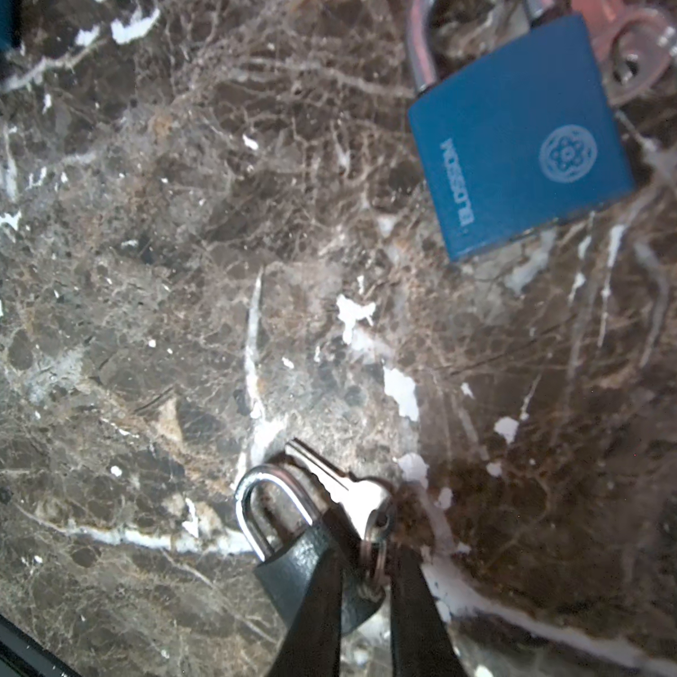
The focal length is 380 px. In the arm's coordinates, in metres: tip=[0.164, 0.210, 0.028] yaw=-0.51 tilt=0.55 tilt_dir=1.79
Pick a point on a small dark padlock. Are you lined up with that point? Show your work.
Small dark padlock: pixel (294, 563)
Spot straight below the gripper: (377, 537)
Offset right in the picture ≈ -0.022 m
Offset up in the picture ≈ -0.006 m
Picture right, in the arm's axes = (cos(yaw), sin(yaw)) = (cos(-0.51), sin(-0.51)) = (0.873, -0.488)
Picture up, in the arm's axes = (-sin(yaw), cos(yaw)) = (0.488, 0.873)
Move = offset right * picture right + offset up * picture up = -0.022 * (0.873, -0.488) + (-0.006) * (0.488, 0.873) = (-0.022, 0.005) m
Target = tip + move = (0.164, 0.210) + (-0.022, 0.005) = (0.142, 0.215) m
Length of the move = sqrt((-0.022)^2 + 0.005^2) = 0.023 m
Lined up (within 0.02 m)? 0.023 >= 0.02, so no
